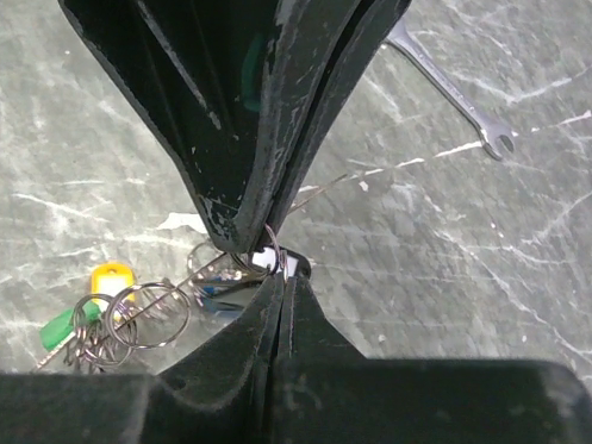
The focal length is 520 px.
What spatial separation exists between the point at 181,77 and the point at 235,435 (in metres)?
0.09

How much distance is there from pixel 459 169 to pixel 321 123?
1.101 feet

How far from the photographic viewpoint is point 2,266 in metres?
0.28

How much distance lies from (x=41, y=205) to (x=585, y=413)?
1.034ft

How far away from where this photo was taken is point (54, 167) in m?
0.31

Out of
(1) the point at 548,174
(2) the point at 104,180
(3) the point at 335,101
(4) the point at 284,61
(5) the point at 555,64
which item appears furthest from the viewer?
(5) the point at 555,64

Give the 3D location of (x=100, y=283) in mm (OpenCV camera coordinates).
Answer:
(-111, 35, 297)

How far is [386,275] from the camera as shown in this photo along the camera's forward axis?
373 mm

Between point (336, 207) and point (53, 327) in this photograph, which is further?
point (336, 207)

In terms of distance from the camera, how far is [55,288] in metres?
0.29

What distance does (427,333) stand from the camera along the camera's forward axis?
0.37m

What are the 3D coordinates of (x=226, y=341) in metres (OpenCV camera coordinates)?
(-0.013, 0.022, 0.095)

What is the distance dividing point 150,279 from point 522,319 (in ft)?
0.95

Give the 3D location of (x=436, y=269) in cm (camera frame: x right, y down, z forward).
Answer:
(10.7, 3.6, 39.1)

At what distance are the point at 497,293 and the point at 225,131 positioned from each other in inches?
13.61

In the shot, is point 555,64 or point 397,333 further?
point 555,64

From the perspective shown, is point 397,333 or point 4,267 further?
point 397,333

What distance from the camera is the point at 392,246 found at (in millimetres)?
381

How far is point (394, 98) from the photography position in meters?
0.42

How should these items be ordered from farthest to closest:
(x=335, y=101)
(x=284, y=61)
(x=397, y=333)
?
(x=397, y=333) > (x=335, y=101) > (x=284, y=61)

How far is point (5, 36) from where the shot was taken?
31.7 centimetres

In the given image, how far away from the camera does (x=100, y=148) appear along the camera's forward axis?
0.32 metres

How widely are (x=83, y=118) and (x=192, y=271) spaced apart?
116 mm
